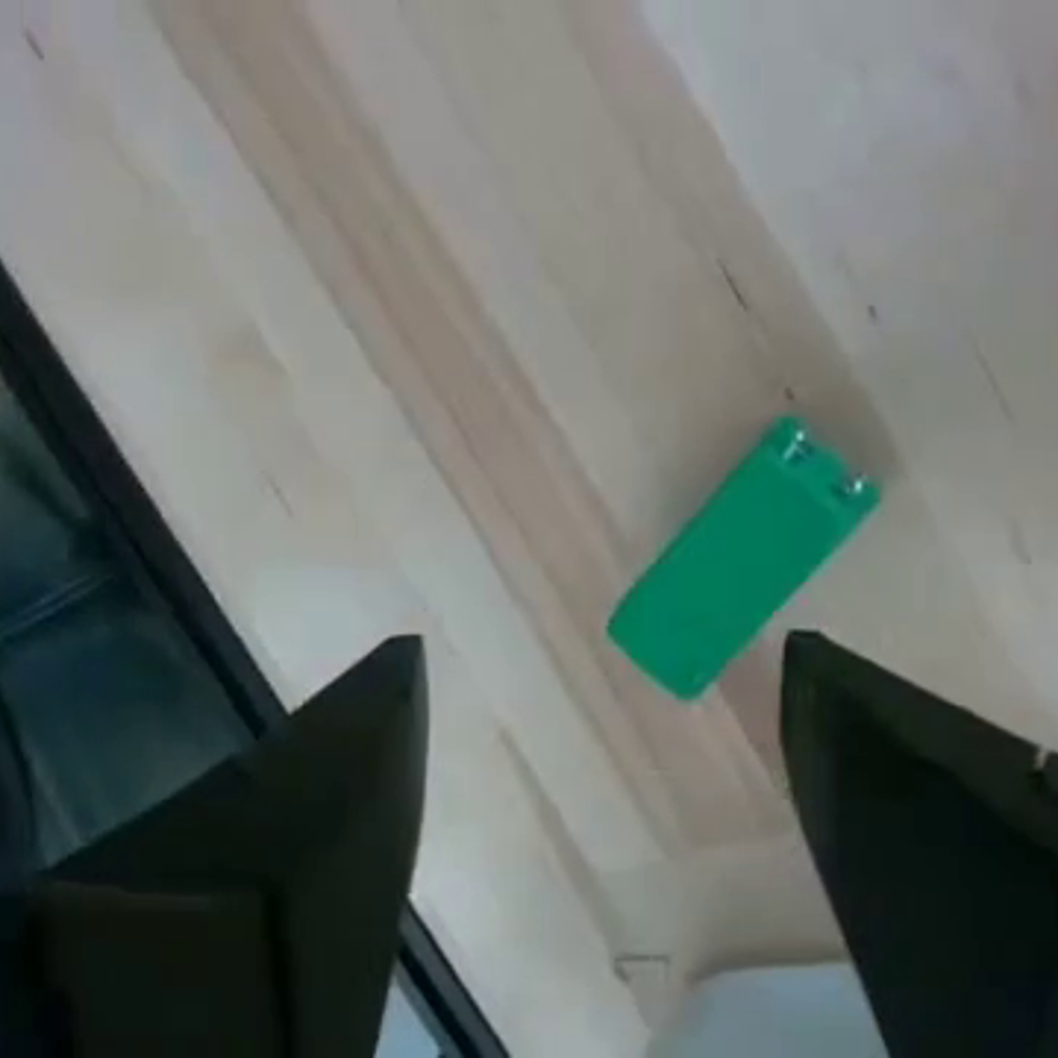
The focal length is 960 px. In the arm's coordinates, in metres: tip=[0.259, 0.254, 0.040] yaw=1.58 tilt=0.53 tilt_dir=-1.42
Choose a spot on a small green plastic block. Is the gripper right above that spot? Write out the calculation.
Small green plastic block: at (789, 504)
Going straight down, the gripper lands at: (708, 592)
Gap right in the picture ≈ 0.008 m
Gap up in the picture ≈ 0.013 m
Picture right, in the arm's axes = (cos(yaw), sin(yaw)) = (cos(1.58), sin(1.58)) = (-0.009, 1.000)
Picture up, in the arm's axes = (-sin(yaw), cos(yaw)) = (-1.000, -0.009)
Move = gap right * picture right + gap up * picture up = 0.008 * (-0.009, 1.000) + 0.013 * (-1.000, -0.009) = (-0.013, 0.008) m
Goal = tip + move = (0.259, 0.254) + (-0.013, 0.008) = (0.246, 0.262) m
Length of the move = sqrt((-0.013)^2 + 0.008^2) = 0.015 m
Lined up (within 0.02 m)? 0.015 < 0.02, so yes
